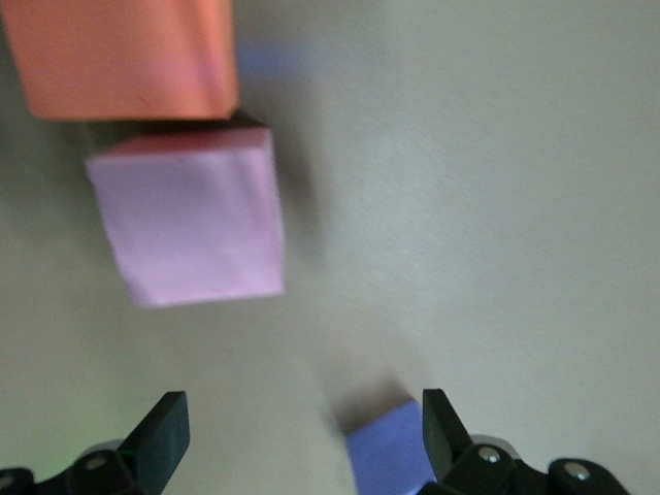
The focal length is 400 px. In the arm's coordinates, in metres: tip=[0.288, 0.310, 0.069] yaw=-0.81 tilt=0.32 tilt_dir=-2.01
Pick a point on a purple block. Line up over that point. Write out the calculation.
Purple block: pixel (389, 456)
Going straight down, the gripper lands at: (296, 298)
Error right in the picture ≈ 0.053 m
Error up in the picture ≈ -0.104 m
Picture right, in the arm's axes = (cos(yaw), sin(yaw)) = (cos(-0.81), sin(-0.81)) = (0.689, -0.724)
Picture up, in the arm's axes = (-sin(yaw), cos(yaw)) = (0.724, 0.689)
Move = error right × picture right + error up × picture up = 0.053 × (0.689, -0.724) + (-0.104) × (0.724, 0.689) = (-0.039, -0.110) m
Target = tip + move = (0.288, 0.310) + (-0.039, -0.110) = (0.249, 0.200) m
Distance to move = √((-0.039)² + (-0.110)²) = 0.117 m
Already lined up (within 0.02 m)? 0.117 ≥ 0.02, so no
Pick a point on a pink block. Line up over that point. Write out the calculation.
Pink block: pixel (191, 226)
Going straight down, the gripper lands at: (296, 298)
Error right in the picture ≈ -0.039 m
Error up in the picture ≈ 0.071 m
Picture right, in the arm's axes = (cos(yaw), sin(yaw)) = (cos(-0.81), sin(-0.81)) = (0.689, -0.724)
Picture up, in the arm's axes = (-sin(yaw), cos(yaw)) = (0.724, 0.689)
Move = error right × picture right + error up × picture up = -0.039 × (0.689, -0.724) + 0.071 × (0.724, 0.689) = (0.025, 0.077) m
Target = tip + move = (0.288, 0.310) + (0.025, 0.077) = (0.313, 0.387) m
Distance to move = √(0.025² + 0.077²) = 0.081 m
Already lined up (within 0.02 m)? 0.081 ≥ 0.02, so no
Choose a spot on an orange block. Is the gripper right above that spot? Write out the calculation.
Orange block: pixel (124, 57)
Going straight down, the gripper lands at: (296, 298)
Error right in the picture ≈ -0.051 m
Error up in the picture ≈ 0.126 m
Picture right, in the arm's axes = (cos(yaw), sin(yaw)) = (cos(-0.81), sin(-0.81)) = (0.689, -0.724)
Picture up, in the arm's axes = (-sin(yaw), cos(yaw)) = (0.724, 0.689)
Move = error right × picture right + error up × picture up = -0.051 × (0.689, -0.724) + 0.126 × (0.724, 0.689) = (0.056, 0.124) m
Target = tip + move = (0.288, 0.310) + (0.056, 0.124) = (0.344, 0.434) m
Distance to move = √(0.056² + 0.124²) = 0.136 m
Lined up (within 0.02 m)? 0.136 ≥ 0.02, so no
